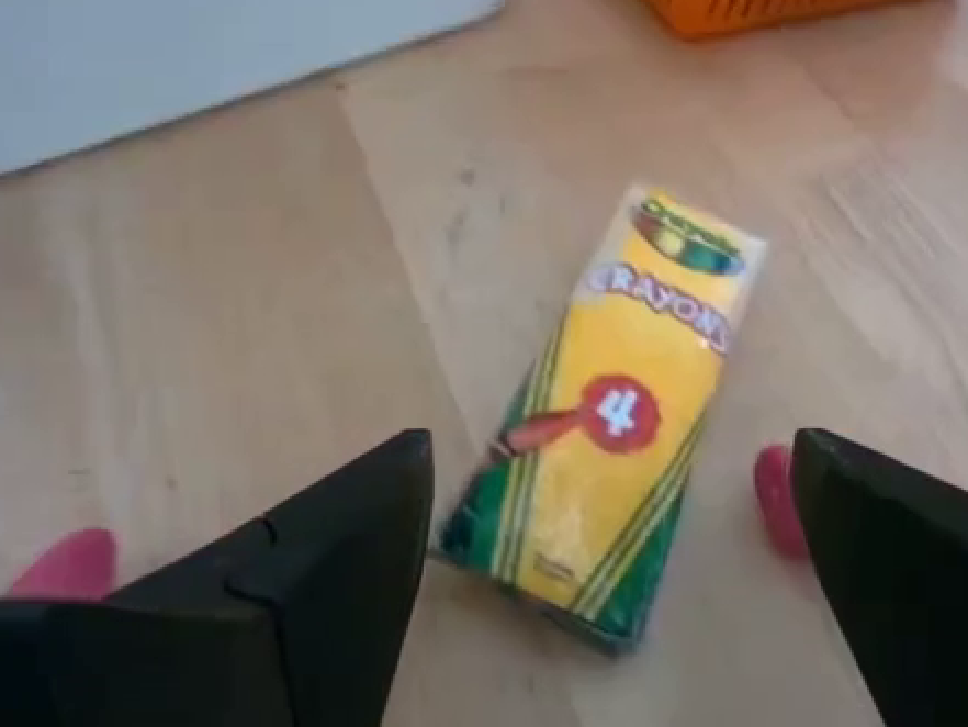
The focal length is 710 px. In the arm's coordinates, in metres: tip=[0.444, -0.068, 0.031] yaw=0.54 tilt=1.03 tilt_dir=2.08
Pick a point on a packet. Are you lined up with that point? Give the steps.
Packet: pixel (604, 411)
Spot straight below the gripper: (604, 489)
Offset right in the image ≈ 0.001 m
Offset up in the image ≈ 0.015 m
Image right, in the arm's axes = (cos(yaw), sin(yaw)) = (cos(0.54), sin(0.54)) = (0.858, 0.514)
Image up, in the arm's axes = (-sin(yaw), cos(yaw)) = (-0.514, 0.858)
Move = offset right * image right + offset up * image up = 0.001 * (0.858, 0.514) + 0.015 * (-0.514, 0.858) = (-0.007, 0.013) m
Target = tip + move = (0.444, -0.068) + (-0.007, 0.013) = (0.437, -0.055) m
Length of the move = sqrt((-0.007)^2 + 0.013^2) = 0.015 m
Lined up (within 0.02 m)? 0.015 < 0.02, so yes
